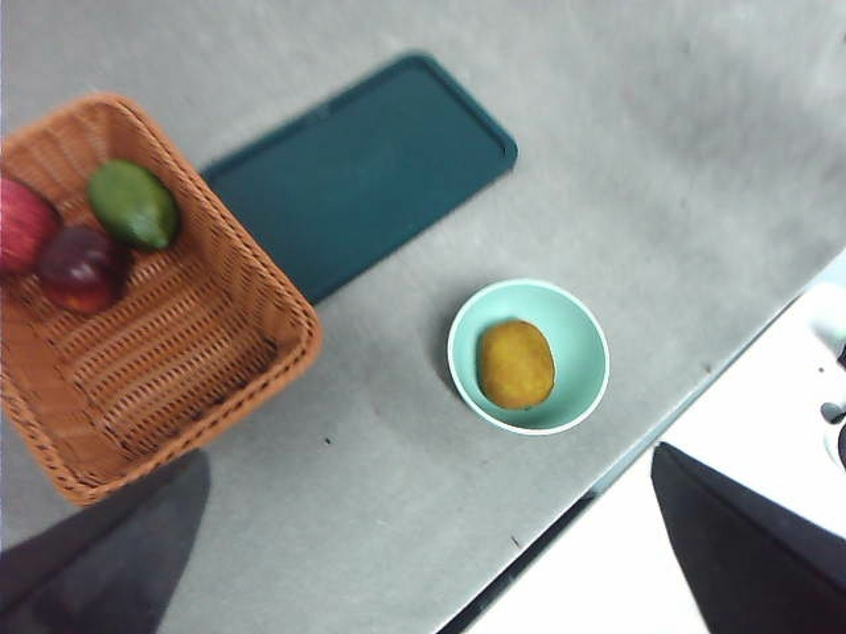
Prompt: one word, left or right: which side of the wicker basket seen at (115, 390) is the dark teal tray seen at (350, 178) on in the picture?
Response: right

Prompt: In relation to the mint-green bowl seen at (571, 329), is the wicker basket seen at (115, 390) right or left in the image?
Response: left

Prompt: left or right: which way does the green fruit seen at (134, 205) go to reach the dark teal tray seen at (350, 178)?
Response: right

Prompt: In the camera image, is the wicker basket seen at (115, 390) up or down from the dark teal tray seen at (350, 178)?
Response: down

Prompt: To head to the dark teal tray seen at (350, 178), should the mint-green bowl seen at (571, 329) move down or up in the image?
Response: up

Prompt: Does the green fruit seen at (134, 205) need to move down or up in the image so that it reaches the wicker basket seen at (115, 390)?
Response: down

